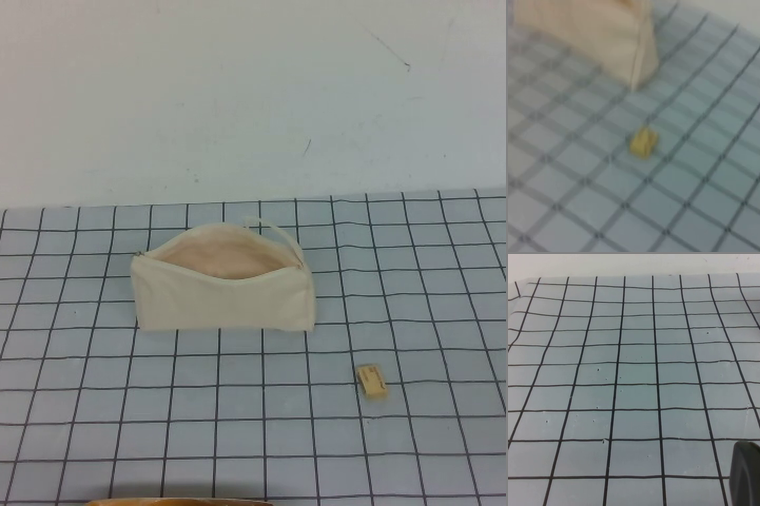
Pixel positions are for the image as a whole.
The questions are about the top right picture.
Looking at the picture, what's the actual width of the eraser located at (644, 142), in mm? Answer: Around 26 millimetres.
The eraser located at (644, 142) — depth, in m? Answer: Around 0.421 metres.
